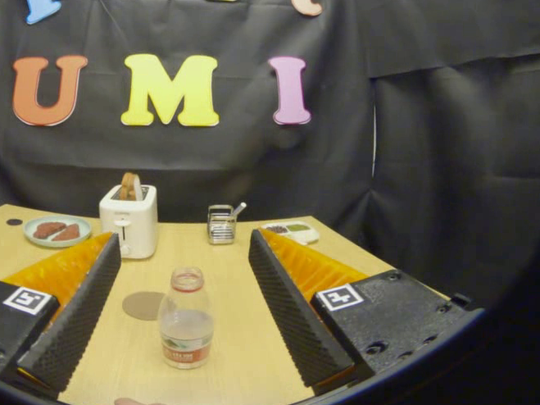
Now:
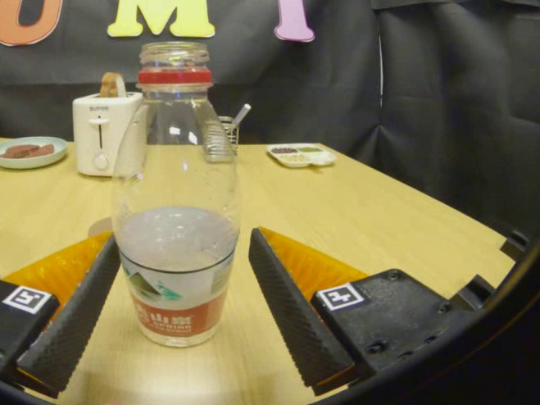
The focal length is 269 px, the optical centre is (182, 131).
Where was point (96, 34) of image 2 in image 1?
[110, 120]
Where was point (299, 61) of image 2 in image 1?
[296, 140]
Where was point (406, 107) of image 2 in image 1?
[396, 173]
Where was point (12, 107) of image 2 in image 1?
[35, 182]
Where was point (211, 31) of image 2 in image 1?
[215, 120]
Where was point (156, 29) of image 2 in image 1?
[166, 119]
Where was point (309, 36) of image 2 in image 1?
[305, 118]
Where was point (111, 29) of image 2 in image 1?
[124, 118]
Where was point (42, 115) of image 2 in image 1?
[64, 192]
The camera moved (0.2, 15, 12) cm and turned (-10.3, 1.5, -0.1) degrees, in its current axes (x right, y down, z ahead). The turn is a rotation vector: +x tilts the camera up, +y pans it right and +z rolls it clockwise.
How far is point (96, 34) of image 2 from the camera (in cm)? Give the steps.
Match in image 1: (110, 120)
Lens distortion: too large to triangulate
Depth by eye ≈ 78.8 cm
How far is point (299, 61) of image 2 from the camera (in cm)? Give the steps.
Match in image 1: (296, 140)
Lens distortion: too large to triangulate
Depth by eye ≈ 84.4 cm
